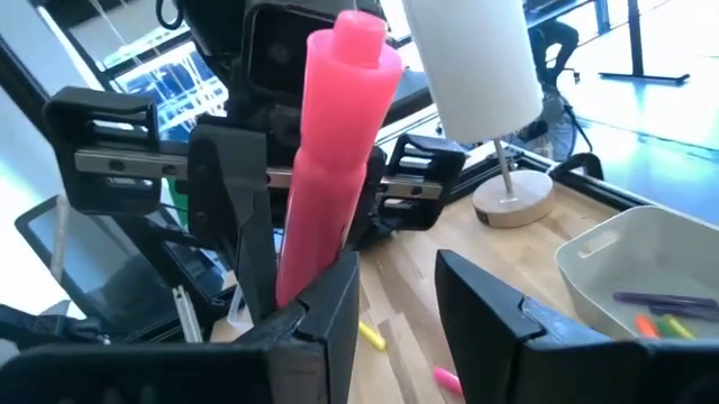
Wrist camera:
> Checking: how far is the barrel at pixel column 331, row 146 from the spot at pixel column 483, row 191?
That's roughly 0.65 m.
> Who is nearer to the camera, the barrel at pixel column 331, row 146 or the spot at pixel column 147, row 51?
The barrel at pixel column 331, row 146 is in front.
> What depth does the camera see the spot at pixel column 449, row 225 at?
The camera is 0.70 m from the spot at pixel column 449, row 225.
> how far is the spot at pixel column 556, row 143 from the spot at pixel column 446, row 317 in real life
The distance is about 2.33 m.
> Estimate the distance between the camera and the spot at pixel column 592, row 120.
Maybe 2.64 m.
> Tell me the distance between the camera and the spot at pixel column 446, row 317.
Depth: 0.09 m.
> What distance separates the spot at pixel column 592, row 120 from the spot at pixel column 688, row 61?
About 0.92 m apart.
